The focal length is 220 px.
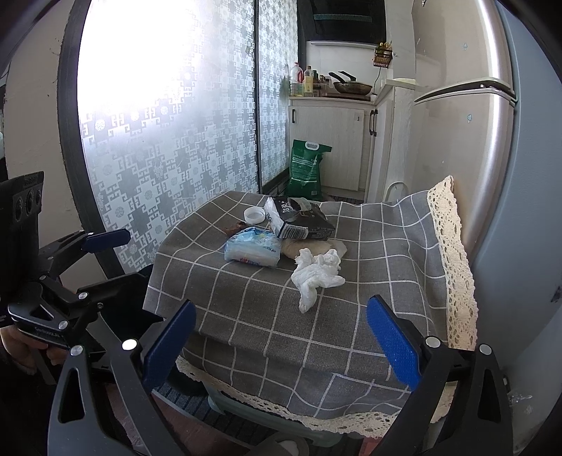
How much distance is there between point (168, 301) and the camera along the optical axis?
19.5 centimetres

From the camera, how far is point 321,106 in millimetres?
1256

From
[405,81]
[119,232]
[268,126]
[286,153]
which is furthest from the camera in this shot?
[286,153]

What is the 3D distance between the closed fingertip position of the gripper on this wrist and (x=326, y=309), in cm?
5.2

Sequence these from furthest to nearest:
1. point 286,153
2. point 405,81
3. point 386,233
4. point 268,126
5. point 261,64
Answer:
1. point 286,153
2. point 268,126
3. point 261,64
4. point 405,81
5. point 386,233

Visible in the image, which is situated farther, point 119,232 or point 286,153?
point 286,153

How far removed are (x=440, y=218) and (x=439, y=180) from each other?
0.307ft

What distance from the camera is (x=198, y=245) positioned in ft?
0.816

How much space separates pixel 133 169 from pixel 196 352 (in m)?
0.506

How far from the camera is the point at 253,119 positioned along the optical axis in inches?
38.79

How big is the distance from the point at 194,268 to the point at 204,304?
0.131 feet

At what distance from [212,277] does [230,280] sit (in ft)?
0.066

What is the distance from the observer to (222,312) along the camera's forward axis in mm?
179

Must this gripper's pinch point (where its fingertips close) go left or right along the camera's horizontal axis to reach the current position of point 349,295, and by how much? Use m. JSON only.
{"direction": "right", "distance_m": 0.059}

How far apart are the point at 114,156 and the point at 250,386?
55.7 cm

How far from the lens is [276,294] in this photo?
17.6 cm

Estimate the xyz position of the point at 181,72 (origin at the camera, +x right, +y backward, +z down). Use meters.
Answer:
(-0.318, -0.486, -0.527)

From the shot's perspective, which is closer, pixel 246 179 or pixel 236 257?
pixel 236 257

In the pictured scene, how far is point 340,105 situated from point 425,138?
44.67 inches

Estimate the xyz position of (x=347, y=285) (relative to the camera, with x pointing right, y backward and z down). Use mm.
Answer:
(63, -195, 47)

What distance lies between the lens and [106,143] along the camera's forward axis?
0.354 m

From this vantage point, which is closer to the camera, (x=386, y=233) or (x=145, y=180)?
(x=386, y=233)

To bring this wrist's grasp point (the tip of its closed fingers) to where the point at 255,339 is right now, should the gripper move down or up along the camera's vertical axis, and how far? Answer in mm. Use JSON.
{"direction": "down", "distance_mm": 46}

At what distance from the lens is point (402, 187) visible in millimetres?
548

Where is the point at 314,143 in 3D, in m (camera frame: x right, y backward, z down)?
(0.241, -1.402, -0.651)

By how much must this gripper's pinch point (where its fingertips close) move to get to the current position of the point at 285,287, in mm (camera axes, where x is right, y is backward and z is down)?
(3, -52, 7)

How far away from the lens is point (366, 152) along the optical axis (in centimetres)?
131.0
